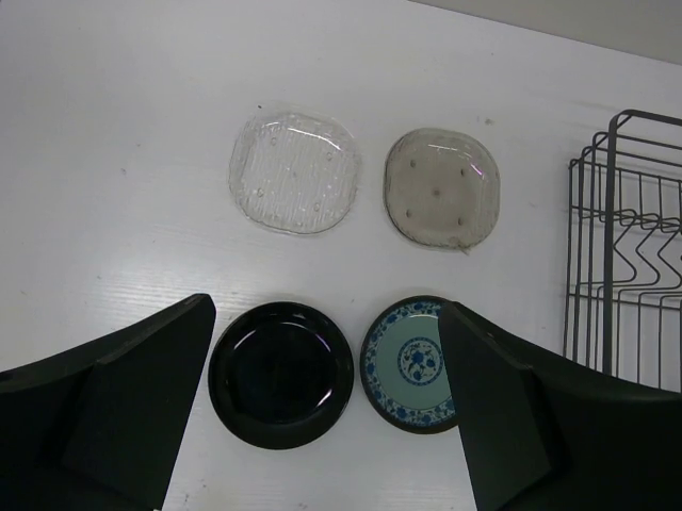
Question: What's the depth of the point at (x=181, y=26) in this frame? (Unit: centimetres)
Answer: Around 47.9 cm.

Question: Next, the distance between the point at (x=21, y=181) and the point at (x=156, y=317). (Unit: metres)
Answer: My estimate is 0.427 m.

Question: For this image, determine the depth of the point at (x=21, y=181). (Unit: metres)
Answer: Maybe 0.428 m.

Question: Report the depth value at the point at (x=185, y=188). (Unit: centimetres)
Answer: The depth is 45.6 cm.

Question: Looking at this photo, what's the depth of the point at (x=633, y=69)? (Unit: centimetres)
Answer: Maybe 58.2 cm.

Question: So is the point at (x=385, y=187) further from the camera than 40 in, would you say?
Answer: no

